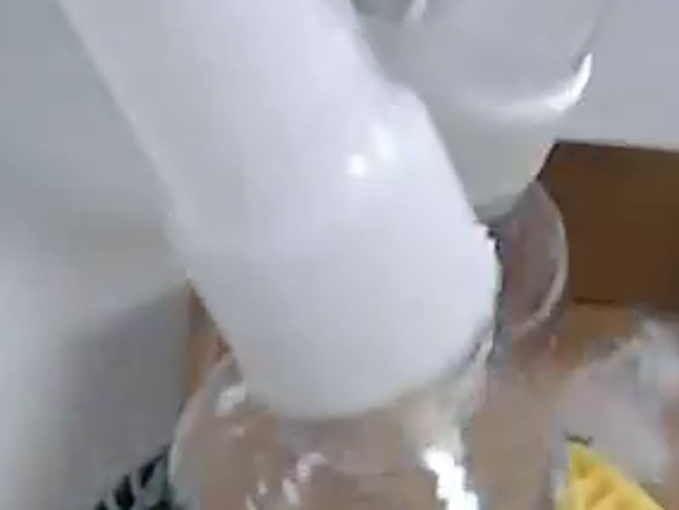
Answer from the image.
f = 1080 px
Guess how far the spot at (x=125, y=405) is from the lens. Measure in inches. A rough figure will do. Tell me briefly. In this image, the depth of the spot at (x=125, y=405) is roughly 11 inches.
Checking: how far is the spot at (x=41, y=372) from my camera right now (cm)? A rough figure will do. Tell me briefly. Relative to the camera, the spot at (x=41, y=372) sits at a depth of 28 centimeters.
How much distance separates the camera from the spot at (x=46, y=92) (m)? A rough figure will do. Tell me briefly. The spot at (x=46, y=92) appears at a camera distance of 0.38 meters.
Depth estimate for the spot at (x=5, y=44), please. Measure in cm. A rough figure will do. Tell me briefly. The spot at (x=5, y=44) appears at a camera distance of 40 centimeters.
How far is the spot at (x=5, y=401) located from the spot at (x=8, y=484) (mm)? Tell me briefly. Taking depth into account, the spot at (x=5, y=401) and the spot at (x=8, y=484) are 27 millimeters apart.
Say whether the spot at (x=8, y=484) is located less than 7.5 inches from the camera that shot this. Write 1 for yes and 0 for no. 0
